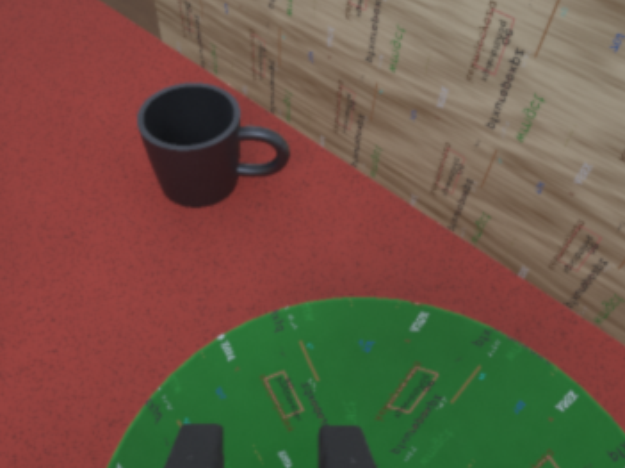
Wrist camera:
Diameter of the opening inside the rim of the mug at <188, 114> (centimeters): 6.3
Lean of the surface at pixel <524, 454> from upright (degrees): 29
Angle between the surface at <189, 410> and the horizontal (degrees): 63
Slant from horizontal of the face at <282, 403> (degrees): 59
